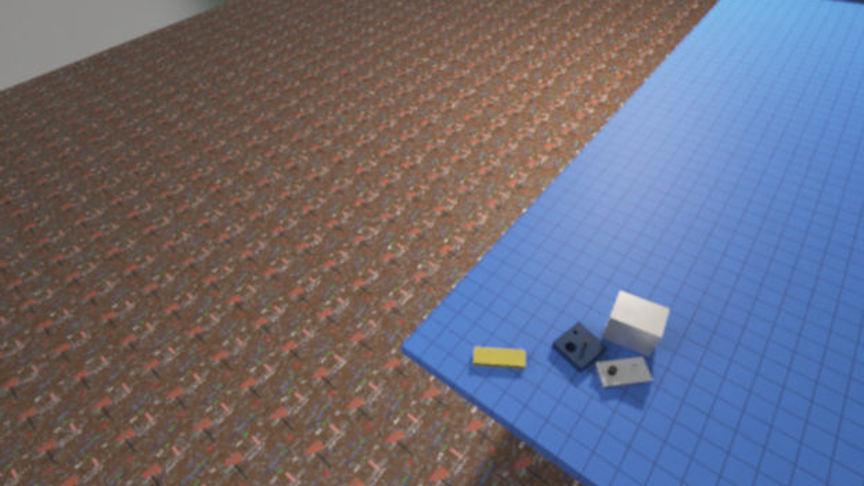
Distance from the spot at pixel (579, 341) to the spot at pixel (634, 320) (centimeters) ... 8.9 cm
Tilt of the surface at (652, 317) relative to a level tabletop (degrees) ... 0 degrees
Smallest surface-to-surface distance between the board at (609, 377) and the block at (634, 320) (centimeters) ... 1.3 cm
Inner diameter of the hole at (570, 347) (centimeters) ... 1.8 cm
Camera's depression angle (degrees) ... 47 degrees
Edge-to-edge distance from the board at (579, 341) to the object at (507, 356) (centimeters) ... 4.6 cm
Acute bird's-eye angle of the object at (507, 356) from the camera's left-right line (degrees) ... 7 degrees
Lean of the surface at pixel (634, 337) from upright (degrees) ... 0 degrees
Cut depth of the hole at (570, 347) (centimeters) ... 1.4 cm
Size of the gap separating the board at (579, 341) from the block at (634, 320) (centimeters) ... 1.6 cm
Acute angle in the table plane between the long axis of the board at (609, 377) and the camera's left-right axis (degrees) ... 4 degrees
